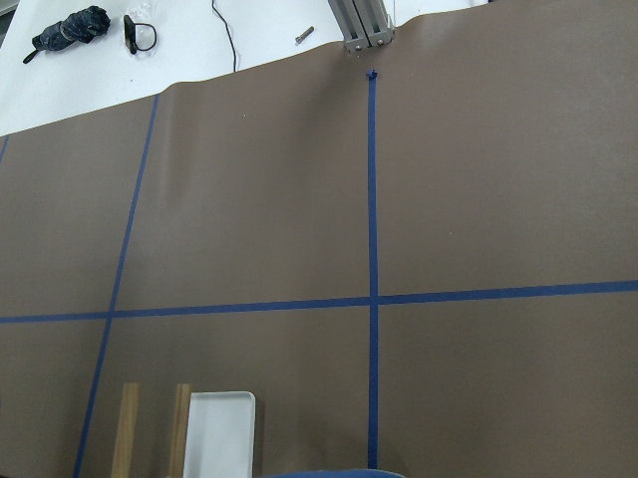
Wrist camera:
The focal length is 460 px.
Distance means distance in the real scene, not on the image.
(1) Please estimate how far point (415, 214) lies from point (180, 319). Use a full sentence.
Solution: Between point (415, 214) and point (180, 319), the distance is 0.342 meters.
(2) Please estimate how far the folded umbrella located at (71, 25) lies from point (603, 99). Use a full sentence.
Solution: Between the folded umbrella located at (71, 25) and point (603, 99), the distance is 1.203 meters.
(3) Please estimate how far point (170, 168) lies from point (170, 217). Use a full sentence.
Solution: Between point (170, 168) and point (170, 217), the distance is 0.090 meters.
